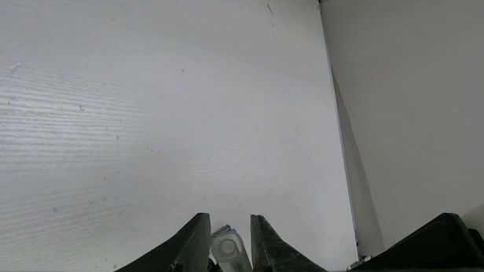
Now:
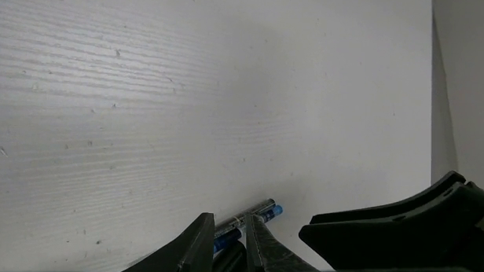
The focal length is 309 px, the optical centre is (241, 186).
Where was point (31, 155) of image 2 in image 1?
[71, 211]
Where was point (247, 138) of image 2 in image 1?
[206, 183]
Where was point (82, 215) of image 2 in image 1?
[104, 248]
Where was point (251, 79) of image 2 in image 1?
[205, 141]
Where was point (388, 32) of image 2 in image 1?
[299, 92]
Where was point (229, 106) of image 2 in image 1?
[192, 162]
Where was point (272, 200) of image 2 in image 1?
[228, 226]
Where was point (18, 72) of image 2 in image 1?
[61, 159]
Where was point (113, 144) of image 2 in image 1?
[119, 198]
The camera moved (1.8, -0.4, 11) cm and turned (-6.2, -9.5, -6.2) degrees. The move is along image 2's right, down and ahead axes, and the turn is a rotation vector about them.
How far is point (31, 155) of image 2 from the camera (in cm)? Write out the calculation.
Match in image 1: (71, 211)
Lens distortion: small
Corrected for the turn = (71, 211) rotated by (6.2, 9.5, 6.2) degrees = (133, 162)
Shift in x = 133 - 31 = 102 px
Pixels from centre = 133 - 241 = -108 px
Depth = (focal length × move right - pixels from centre × move ahead) / shift = (309 × 1.8 - (-108) × 11) / 102 = (556.2 - (-1188)) / 102 = 1744.2 / 102 = 17.1 cm
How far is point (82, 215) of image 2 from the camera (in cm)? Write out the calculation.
Match in image 1: (104, 248)
Lens distortion: small
Corrected for the turn = (104, 248) rotated by (6.2, 9.5, 6.2) degrees = (159, 200)
Shift in x = 159 - 82 = 77 px
Pixels from centre = 159 - 241 = -82 px
Depth = (focal length × move right - pixels from centre × move ahead) / shift = (309 × 1.8 - (-82) × 11) / 77 = (556.2 - (-902)) / 77 = 1458.2 / 77 = 18.9 cm
